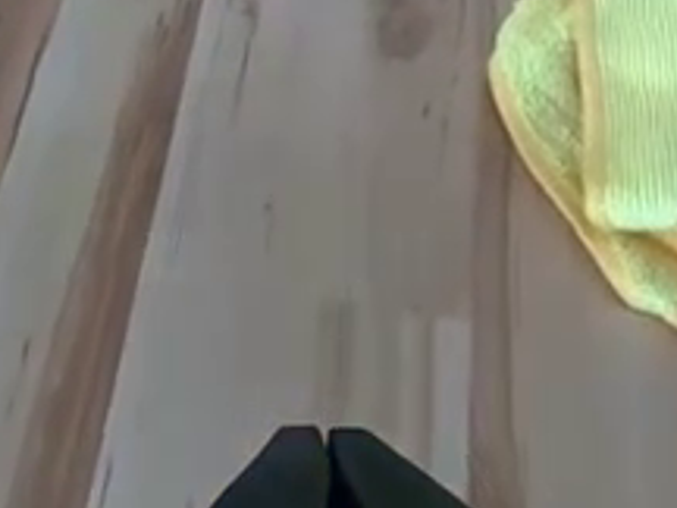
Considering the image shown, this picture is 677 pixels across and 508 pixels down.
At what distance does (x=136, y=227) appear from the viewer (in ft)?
0.901

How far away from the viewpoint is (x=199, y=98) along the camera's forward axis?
0.999ft

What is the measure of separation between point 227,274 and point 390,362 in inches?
1.93

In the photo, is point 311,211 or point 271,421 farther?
point 311,211

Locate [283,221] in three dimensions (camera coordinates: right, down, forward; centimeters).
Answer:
(-1.6, -0.9, 28.2)

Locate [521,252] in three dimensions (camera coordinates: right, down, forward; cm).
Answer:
(4.9, 0.0, 28.6)

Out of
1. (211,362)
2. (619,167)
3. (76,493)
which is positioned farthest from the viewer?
(619,167)

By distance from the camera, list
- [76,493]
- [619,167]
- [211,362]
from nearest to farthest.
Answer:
1. [76,493]
2. [211,362]
3. [619,167]

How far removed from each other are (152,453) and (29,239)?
0.071 m

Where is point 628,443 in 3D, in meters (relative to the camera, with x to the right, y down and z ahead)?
(0.071, 0.047, 0.255)

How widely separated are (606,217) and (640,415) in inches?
2.04

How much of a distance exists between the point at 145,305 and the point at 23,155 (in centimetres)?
6.2

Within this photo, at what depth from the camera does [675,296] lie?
27.2 cm

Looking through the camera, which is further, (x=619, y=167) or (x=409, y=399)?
(x=619, y=167)

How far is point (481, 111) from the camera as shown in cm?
31.5

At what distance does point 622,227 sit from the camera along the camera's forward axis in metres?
0.271

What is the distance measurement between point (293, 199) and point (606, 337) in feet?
0.301

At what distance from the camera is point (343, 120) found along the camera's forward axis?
1.005 feet

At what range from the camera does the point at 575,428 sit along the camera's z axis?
0.840 feet

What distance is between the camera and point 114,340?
253mm

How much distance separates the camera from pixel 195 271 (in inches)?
10.58

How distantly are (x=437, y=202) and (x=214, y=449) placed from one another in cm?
9.9
